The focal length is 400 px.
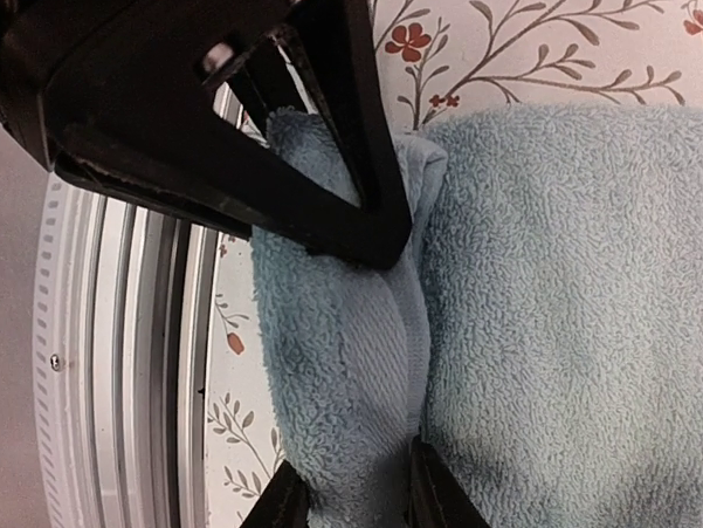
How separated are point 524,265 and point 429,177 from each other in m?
0.03

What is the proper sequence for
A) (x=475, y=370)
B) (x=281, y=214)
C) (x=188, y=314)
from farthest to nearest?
(x=188, y=314), (x=475, y=370), (x=281, y=214)

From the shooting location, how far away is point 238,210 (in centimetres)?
6.6

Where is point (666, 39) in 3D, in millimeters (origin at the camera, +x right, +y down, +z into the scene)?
(99, -71, 84)

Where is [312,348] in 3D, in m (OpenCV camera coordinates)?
(-0.008, 0.018, 0.082)

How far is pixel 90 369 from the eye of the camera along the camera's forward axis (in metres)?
0.18

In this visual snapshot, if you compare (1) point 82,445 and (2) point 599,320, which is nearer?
(2) point 599,320

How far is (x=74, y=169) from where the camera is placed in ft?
0.23

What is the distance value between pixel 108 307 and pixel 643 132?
0.731ft

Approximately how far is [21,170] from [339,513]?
0.34 metres

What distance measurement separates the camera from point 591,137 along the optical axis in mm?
85

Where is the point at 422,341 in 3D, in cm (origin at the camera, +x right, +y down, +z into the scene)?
(1.7, 1.9, 9.6)

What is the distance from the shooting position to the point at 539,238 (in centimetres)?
9.0

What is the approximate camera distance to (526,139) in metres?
0.09

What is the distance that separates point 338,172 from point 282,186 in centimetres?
2.6

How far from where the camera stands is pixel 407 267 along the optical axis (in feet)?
0.32

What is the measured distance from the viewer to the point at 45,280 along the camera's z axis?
0.20 m

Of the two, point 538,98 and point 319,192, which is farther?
point 538,98

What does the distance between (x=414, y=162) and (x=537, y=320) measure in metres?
0.05

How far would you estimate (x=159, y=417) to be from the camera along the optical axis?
6.75 inches

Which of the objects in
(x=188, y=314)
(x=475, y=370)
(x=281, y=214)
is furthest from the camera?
(x=188, y=314)

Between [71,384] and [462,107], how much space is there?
0.24 meters
